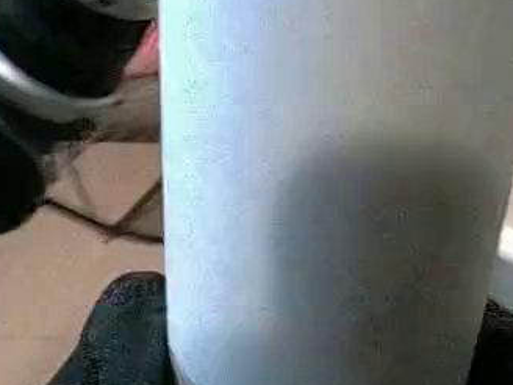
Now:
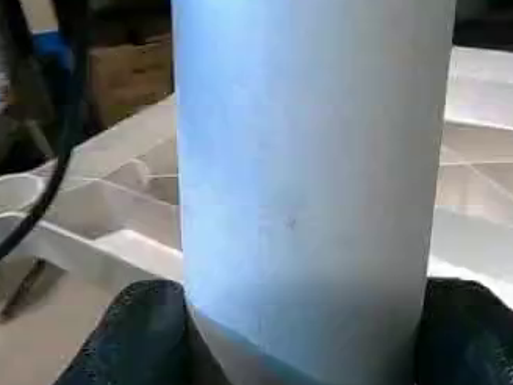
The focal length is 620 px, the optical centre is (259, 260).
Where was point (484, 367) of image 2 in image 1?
on the gripper
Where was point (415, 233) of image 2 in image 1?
moved
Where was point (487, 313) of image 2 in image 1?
on the gripper
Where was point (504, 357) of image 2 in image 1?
on the gripper
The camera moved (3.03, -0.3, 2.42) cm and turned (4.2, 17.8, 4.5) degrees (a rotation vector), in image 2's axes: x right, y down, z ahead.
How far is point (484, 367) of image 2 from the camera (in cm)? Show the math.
Match in image 1: it moves with the camera, so can't triangulate
Depth by eye ≈ 7.9 cm
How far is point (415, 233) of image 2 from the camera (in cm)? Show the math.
Match in image 1: it moved, so can't triangulate
Depth by eye ≈ 8.7 cm
